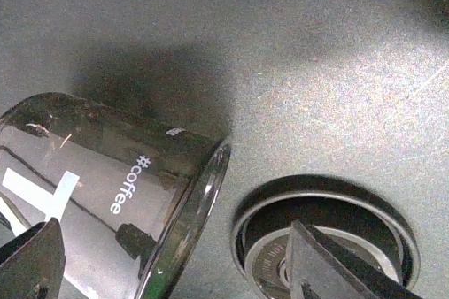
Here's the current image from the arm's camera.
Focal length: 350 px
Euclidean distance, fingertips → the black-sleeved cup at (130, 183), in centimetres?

My estimate: 2.9 cm.

